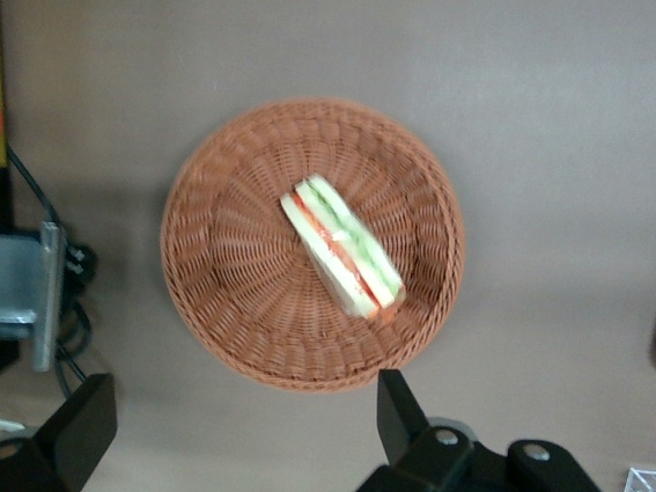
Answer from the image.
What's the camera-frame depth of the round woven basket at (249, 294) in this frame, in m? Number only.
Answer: 0.488
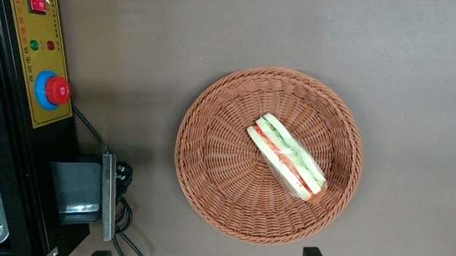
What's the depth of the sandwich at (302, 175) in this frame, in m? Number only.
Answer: 0.446
